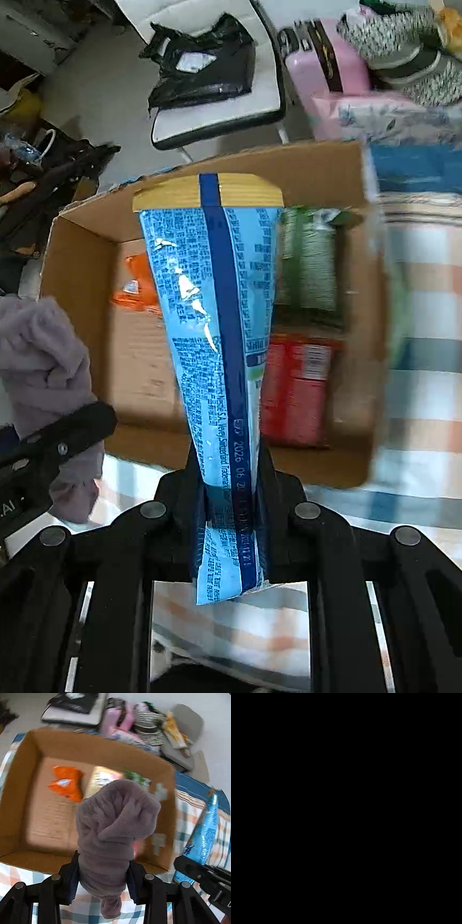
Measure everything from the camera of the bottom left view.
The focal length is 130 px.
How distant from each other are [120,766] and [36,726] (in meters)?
1.362

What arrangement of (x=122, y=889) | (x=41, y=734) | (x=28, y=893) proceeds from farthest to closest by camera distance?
(x=41, y=734) → (x=122, y=889) → (x=28, y=893)

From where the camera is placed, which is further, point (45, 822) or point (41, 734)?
point (45, 822)

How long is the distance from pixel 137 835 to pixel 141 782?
22.1cm

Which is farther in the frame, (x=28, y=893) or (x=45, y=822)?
(x=45, y=822)

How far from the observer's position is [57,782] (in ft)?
0.712

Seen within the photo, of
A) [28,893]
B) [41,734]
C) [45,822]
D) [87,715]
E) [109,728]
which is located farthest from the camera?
[109,728]

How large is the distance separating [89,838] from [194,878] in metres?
0.118

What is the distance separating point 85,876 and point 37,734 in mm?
259

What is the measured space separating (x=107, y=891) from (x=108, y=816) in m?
0.062

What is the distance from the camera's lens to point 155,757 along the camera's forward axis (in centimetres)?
25.4

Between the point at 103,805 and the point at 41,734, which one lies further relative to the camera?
the point at 41,734

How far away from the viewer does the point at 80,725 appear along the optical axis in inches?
27.74

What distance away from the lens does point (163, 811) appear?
0.956 feet

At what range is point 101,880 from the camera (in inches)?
3.30

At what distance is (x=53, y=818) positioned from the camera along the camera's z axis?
9.80 inches

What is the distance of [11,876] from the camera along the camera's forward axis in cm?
18.5

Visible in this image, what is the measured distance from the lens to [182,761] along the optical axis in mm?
934

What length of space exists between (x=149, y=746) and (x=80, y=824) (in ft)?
3.396

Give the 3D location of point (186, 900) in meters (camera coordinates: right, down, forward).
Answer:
(0.046, 0.053, 0.052)

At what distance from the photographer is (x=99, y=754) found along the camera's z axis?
0.859 feet

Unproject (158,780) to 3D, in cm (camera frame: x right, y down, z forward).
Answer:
(11.8, -7.9, 32.6)

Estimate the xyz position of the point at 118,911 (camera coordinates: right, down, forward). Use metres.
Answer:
(0.006, 0.113, 0.104)
